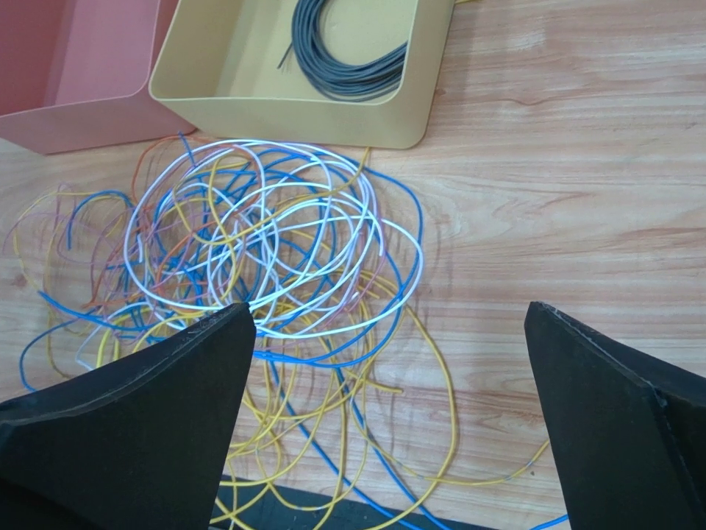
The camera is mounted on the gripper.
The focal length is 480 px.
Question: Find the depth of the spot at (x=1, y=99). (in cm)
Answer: 41.8 centimetres.

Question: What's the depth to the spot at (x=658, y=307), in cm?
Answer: 23.8 centimetres.

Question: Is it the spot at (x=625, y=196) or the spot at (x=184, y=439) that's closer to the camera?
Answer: The spot at (x=184, y=439).

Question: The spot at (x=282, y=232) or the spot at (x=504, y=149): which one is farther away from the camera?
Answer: The spot at (x=282, y=232).

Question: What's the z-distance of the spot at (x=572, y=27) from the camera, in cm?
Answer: 29.0 centimetres.

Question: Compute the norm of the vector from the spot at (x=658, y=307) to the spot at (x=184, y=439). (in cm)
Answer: 24.0 centimetres.

